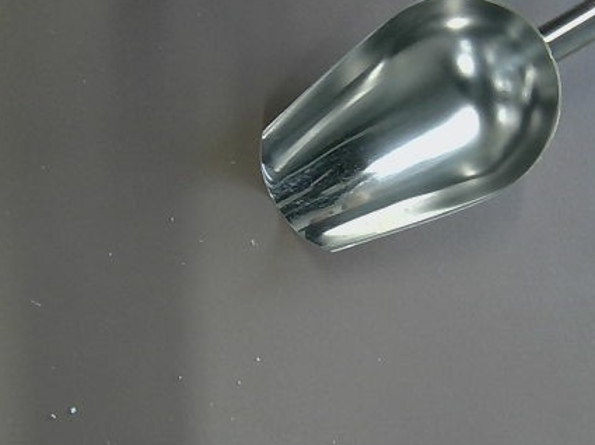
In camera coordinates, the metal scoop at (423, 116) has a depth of 12 inches.
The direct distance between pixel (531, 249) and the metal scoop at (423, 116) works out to 4 inches.
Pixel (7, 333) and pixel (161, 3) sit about 8 inches from each other.
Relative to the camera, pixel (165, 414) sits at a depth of 14 inches.
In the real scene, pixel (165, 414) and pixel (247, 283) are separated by 3 inches, point to point.
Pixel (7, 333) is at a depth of 14 inches.
